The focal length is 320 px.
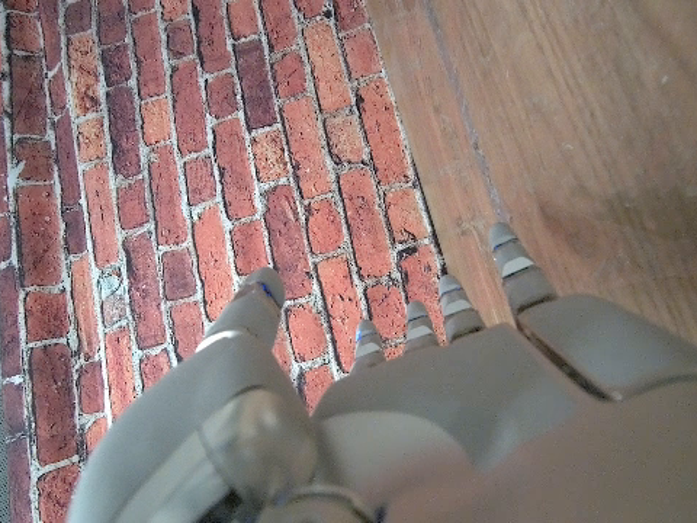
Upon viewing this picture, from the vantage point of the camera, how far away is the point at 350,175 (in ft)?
1.87

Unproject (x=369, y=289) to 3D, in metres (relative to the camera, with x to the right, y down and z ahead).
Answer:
(0.037, 0.044, 0.532)

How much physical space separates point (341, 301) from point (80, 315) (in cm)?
50.2

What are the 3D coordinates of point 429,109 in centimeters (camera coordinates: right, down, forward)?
(9.7, -16.6, 38.3)

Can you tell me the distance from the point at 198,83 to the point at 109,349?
0.48 m

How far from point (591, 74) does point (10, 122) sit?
0.98 metres

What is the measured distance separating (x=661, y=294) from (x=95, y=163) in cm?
84.1

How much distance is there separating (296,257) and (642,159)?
49.0 centimetres

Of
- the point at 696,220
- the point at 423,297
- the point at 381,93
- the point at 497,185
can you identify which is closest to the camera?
the point at 696,220

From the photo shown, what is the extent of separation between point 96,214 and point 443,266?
64.8 centimetres

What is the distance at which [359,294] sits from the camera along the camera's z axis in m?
0.53

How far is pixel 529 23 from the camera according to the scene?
0.16m

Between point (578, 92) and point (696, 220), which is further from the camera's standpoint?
point (578, 92)

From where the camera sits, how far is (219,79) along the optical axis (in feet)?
2.12

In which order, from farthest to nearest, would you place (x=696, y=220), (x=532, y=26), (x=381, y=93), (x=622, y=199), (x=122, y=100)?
(x=122, y=100)
(x=381, y=93)
(x=532, y=26)
(x=622, y=199)
(x=696, y=220)

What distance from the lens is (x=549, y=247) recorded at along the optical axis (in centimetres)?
19.3

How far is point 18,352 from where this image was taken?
60.9 cm

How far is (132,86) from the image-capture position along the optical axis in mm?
680

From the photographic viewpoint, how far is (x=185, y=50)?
0.67 m

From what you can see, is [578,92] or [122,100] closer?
[578,92]

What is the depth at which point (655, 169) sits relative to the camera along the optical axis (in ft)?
0.36

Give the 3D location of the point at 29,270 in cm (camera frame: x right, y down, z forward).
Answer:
(-58.6, 1.8, 64.3)
